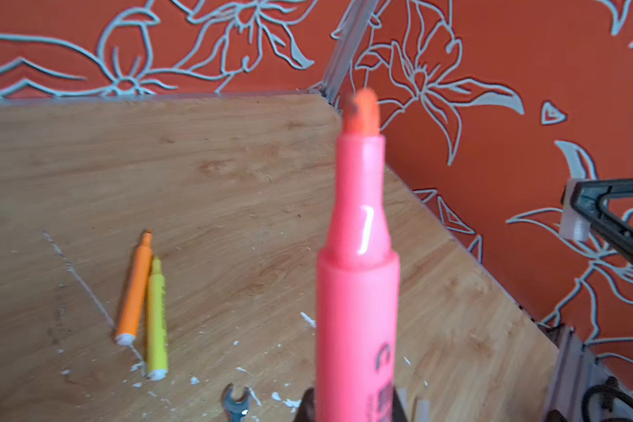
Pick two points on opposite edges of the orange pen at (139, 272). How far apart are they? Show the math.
Actual span ≈ 12.1 cm
Endpoints: (123, 345), (149, 230)
Span in pixels = √((149 − 123)² + (345 − 230)²) = 118 px
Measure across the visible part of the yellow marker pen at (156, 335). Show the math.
Actual span ≈ 12.0 cm
Endpoints: (153, 256), (158, 379)
Span in pixels = √((158 − 153)² + (379 − 256)²) = 123 px
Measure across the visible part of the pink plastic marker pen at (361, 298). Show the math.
Actual span ≈ 1.4 cm
Endpoints: (317, 298), (397, 299)
Span in pixels = √((397 − 317)² + (299 − 298)²) = 80 px
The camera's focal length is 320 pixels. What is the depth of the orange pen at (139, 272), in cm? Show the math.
Depth = focal length × actual span / span in pixels = 320 × 12.1 / 118 = 32.8 cm
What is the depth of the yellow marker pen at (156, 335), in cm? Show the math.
Depth = focal length × actual span / span in pixels = 320 × 12.0 / 123 = 31.2 cm
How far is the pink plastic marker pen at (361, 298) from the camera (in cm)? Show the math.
Depth = focal length × actual span / span in pixels = 320 × 1.4 / 80 = 5.6 cm
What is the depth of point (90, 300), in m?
0.308
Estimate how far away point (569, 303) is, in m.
0.630
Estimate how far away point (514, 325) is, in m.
0.566
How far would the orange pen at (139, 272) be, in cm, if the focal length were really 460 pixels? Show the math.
Depth = focal length × actual span / span in pixels = 460 × 12.1 / 118 = 47.2 cm
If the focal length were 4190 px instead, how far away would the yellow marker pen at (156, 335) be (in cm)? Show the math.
Depth = focal length × actual span / span in pixels = 4190 × 12.0 / 123 = 408.8 cm
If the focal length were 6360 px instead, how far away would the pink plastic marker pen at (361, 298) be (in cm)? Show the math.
Depth = focal length × actual span / span in pixels = 6360 × 1.4 / 80 = 111.3 cm
